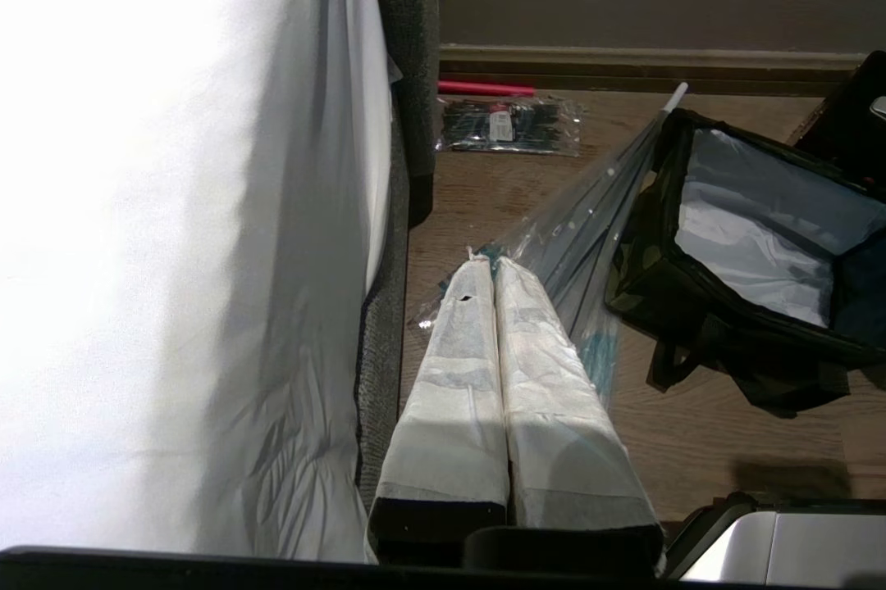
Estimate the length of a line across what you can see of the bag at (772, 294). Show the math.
Actual size ≈ 29.0 cm
Endpoints: (739, 385), (822, 162)
Size in pixels = sqrt((822 - 739)^2 + (385 - 162)^2) = 238 px
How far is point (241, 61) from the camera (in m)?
0.188
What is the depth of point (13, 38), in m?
0.177
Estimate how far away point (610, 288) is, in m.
0.716
